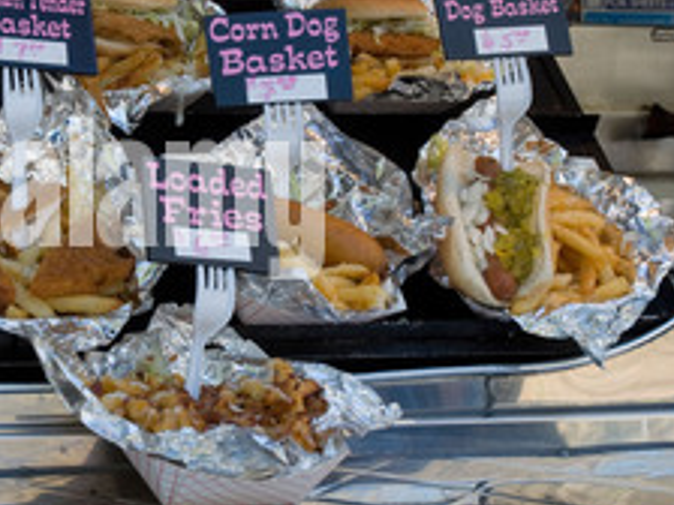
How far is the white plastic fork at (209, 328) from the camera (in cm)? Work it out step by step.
Edges: (211, 266), (197, 399)
Real size ≈ 17.0 cm
Apparent size = √((211 - 197)² + (399 - 266)²) = 134 px
Focal length ≈ 1380 px
Distance = focal length · real size / apparent size = 1380 · 17.0 / 134 = 175.1 cm
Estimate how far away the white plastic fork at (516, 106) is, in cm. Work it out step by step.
Edges: (508, 57), (512, 167)
Real size ≈ 18.5 cm
Apparent size = √((512 - 508)² + (167 - 57)²) = 110 px
Distance = focal length · real size / apparent size = 1380 · 18.5 / 110 = 232.1 cm
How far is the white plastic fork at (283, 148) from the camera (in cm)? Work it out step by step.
Edges: (283, 104), (283, 198)
Real size ≈ 15.3 cm
Apparent size = 198 - 104 = 94 px
Distance = focal length · real size / apparent size = 1380 · 15.3 / 94 = 224.6 cm
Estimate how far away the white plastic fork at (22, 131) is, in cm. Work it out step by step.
Edges: (23, 67), (23, 211)
Real size ≈ 22.0 cm
Apparent size = 211 - 67 = 144 px
Distance = focal length · real size / apparent size = 1380 · 22.0 / 144 = 210.8 cm
